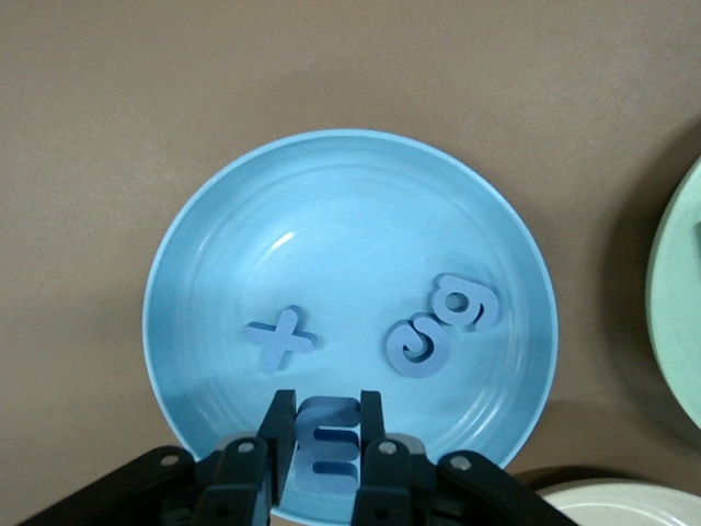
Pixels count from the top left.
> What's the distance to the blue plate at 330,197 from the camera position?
approximately 21.1 cm
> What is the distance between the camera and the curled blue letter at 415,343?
approximately 21.6 cm
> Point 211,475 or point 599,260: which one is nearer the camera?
point 211,475
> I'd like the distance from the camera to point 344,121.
approximately 21.1 cm
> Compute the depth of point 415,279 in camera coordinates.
approximately 21.6 cm
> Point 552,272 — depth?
approximately 21.5 cm
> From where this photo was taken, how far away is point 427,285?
approximately 21.6 cm
